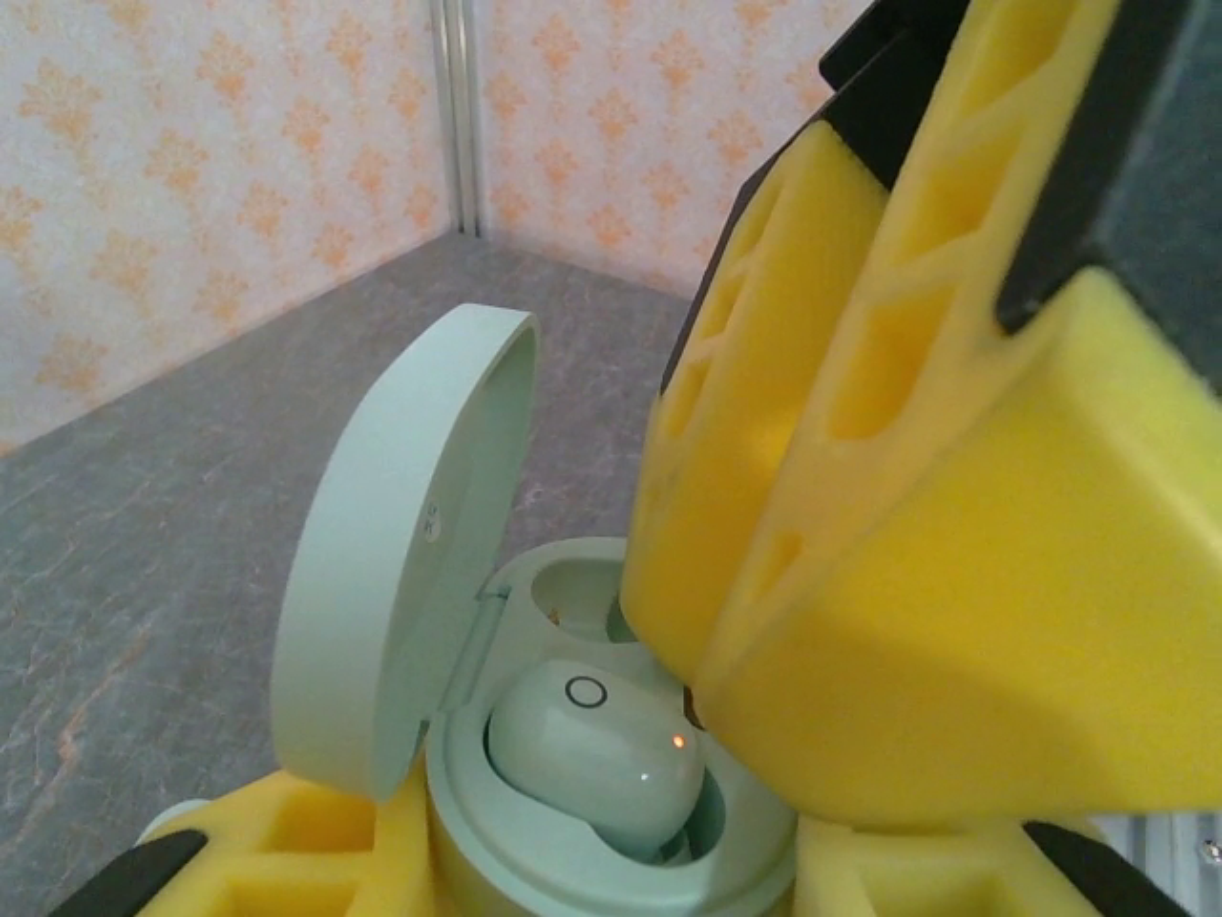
in the photo, does the charging case near (405,524) have to go down or up to get to the seated earbud?
[1] up [2] down
2
If we moved the charging case near (405,524) instead of the camera, which way sideways would it need to go to be horizontally centred in the photo?
[1] left [2] right
2
